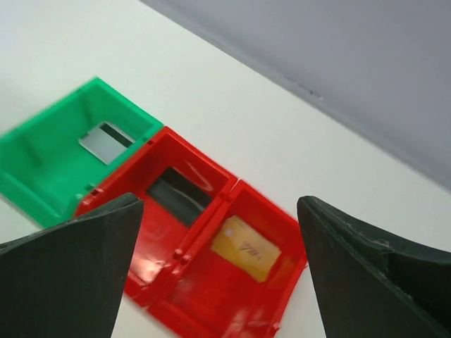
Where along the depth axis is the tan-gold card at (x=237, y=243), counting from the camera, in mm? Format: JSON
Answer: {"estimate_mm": 382}
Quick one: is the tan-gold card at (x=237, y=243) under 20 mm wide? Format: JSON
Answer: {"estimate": false}
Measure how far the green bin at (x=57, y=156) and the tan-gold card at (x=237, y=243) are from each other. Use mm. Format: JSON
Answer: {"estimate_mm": 278}
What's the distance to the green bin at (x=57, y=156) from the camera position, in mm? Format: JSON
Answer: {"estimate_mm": 382}
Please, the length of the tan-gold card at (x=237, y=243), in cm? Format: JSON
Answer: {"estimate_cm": 8.7}
